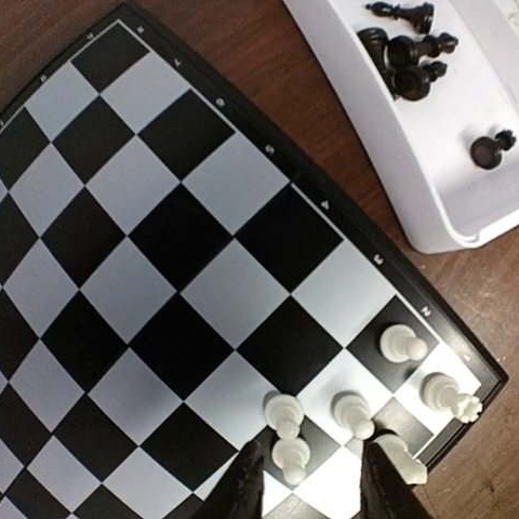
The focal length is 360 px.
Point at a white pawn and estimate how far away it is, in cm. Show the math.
Position in the image: (401, 345)
Endpoints: (389, 359), (414, 334)
Size in pixels = √((414 − 389)² + (359 − 334)²) = 35 px
True size ≈ 1.5 cm
Distance from the camera = focal length × true size / size in pixels = 360 × 1.5 / 35 = 15.4 cm
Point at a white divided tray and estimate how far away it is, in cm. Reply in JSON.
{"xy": [454, 204], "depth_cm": 17.0}
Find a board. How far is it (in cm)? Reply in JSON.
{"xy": [163, 270], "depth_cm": 13.9}
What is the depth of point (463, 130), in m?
0.17
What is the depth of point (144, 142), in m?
0.14
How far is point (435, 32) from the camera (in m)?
0.17
